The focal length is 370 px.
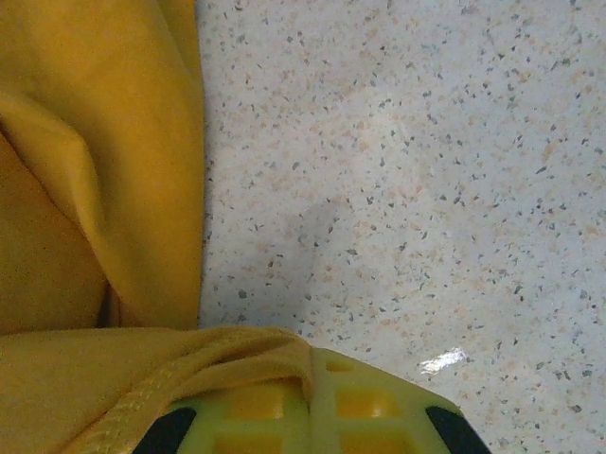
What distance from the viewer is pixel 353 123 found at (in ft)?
0.512

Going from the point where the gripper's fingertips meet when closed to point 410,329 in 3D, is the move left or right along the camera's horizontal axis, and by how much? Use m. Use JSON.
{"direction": "right", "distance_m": 0.044}

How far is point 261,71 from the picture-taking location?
0.514 ft

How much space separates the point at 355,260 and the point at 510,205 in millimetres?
69

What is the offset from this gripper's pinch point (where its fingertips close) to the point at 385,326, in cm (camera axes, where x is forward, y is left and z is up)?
(6.4, -3.3, -0.6)

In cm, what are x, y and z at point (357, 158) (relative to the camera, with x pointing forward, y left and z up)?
(15.6, -2.2, 3.1)

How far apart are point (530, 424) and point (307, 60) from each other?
182 millimetres

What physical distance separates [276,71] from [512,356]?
6.18 inches

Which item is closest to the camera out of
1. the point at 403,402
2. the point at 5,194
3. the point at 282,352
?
the point at 403,402

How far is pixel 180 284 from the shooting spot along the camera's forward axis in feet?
0.509

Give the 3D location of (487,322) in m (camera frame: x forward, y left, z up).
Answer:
(0.156, -0.077, -0.039)

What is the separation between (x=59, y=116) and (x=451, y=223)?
6.66 inches

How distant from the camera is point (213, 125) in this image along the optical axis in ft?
0.518

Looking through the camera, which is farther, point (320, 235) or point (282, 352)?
point (320, 235)

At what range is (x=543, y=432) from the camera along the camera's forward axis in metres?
0.156

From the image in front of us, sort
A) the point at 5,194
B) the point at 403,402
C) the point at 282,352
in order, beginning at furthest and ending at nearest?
the point at 5,194 > the point at 282,352 > the point at 403,402

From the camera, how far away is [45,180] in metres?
0.148

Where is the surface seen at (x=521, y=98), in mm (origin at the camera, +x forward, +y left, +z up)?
(154, -91, 55)

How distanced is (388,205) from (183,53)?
107 millimetres

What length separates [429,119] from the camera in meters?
0.155

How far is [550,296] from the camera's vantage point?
0.155 m

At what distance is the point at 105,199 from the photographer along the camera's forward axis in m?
0.148

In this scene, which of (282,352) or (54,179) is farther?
(54,179)

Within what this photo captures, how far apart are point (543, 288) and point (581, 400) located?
0.051m

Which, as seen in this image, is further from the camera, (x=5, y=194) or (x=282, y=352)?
(x=5, y=194)

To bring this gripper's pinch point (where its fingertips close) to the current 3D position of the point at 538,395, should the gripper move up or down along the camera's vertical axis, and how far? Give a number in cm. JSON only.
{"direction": "down", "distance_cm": 3.6}

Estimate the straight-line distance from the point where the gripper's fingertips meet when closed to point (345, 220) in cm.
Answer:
7.6
